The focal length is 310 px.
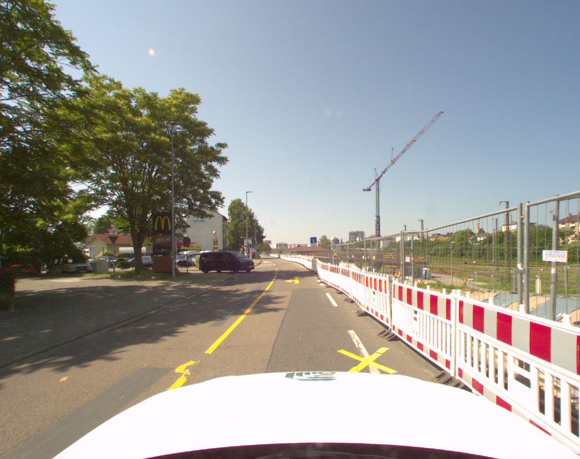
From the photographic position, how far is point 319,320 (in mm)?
7132

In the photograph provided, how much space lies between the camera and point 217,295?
12823mm

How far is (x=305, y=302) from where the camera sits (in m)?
9.72

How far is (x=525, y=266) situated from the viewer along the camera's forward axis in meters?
2.84

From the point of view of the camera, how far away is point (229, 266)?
90.7ft

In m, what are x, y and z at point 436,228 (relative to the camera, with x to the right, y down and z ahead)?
(2.30, 0.00, 4.74)

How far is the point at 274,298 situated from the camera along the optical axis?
35.7 feet

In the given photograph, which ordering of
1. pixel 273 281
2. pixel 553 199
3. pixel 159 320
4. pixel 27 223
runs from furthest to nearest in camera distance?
pixel 273 281 → pixel 27 223 → pixel 159 320 → pixel 553 199

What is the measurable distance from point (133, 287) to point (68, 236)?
54.9 ft

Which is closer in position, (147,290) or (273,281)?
(147,290)

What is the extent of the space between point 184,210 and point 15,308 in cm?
1577

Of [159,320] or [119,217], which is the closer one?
[159,320]

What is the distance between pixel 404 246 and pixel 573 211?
3.69 metres

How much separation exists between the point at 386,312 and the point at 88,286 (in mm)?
16810

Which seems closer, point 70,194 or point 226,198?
point 70,194

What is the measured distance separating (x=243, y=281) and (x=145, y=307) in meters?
10.2

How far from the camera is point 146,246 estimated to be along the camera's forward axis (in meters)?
27.5

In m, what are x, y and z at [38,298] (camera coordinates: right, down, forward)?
(-9.26, 2.55, 11.85)

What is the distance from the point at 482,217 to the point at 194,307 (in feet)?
28.9

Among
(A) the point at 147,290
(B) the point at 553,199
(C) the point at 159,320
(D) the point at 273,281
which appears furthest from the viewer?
(D) the point at 273,281

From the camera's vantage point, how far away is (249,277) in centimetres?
2233

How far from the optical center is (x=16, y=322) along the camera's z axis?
768cm

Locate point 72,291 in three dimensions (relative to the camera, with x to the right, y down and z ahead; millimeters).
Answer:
(-9698, 2787, 14320)
